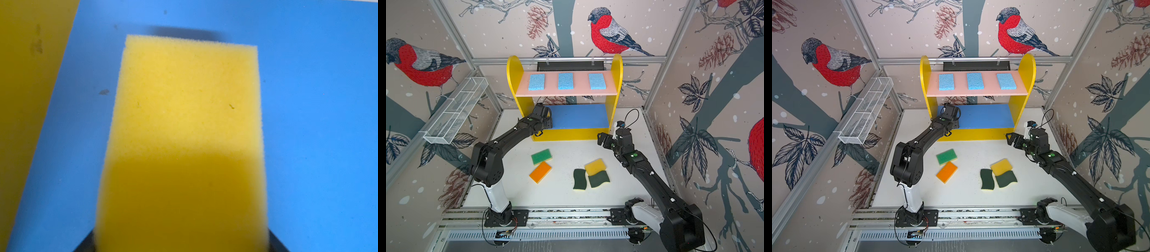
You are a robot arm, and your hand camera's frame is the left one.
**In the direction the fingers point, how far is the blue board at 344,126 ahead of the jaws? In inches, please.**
approximately 1.5 inches

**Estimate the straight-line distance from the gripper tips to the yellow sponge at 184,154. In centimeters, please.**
approximately 3.9 centimeters

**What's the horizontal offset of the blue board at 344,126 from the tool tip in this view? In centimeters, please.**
right 10.6 centimeters

